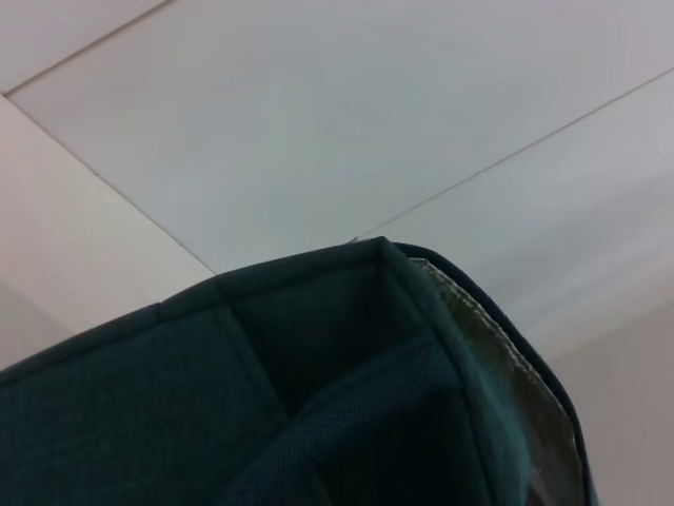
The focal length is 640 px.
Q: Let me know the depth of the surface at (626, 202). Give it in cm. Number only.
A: 93.8
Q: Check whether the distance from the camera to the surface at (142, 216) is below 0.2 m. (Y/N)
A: N.
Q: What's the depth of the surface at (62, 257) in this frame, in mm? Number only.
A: 380
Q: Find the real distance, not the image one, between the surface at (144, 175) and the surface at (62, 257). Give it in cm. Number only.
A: 13.8
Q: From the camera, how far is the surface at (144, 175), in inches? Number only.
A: 19.8
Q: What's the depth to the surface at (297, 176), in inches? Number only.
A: 22.7
